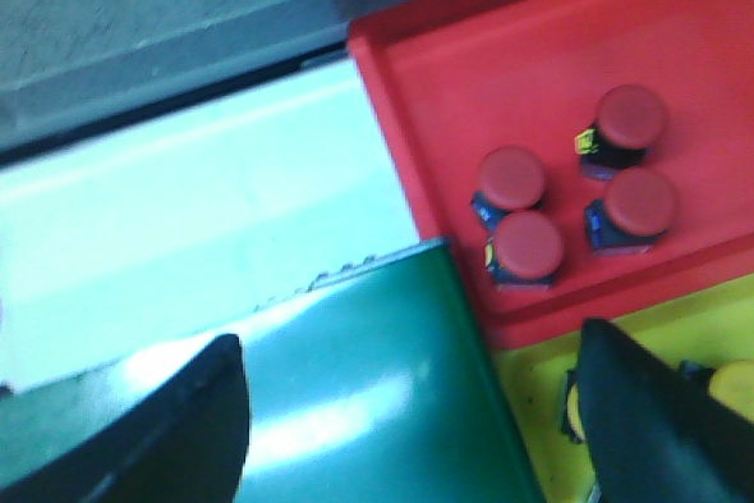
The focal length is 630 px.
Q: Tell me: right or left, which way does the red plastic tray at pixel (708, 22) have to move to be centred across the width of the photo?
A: Left
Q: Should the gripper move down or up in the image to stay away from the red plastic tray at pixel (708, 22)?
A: Down
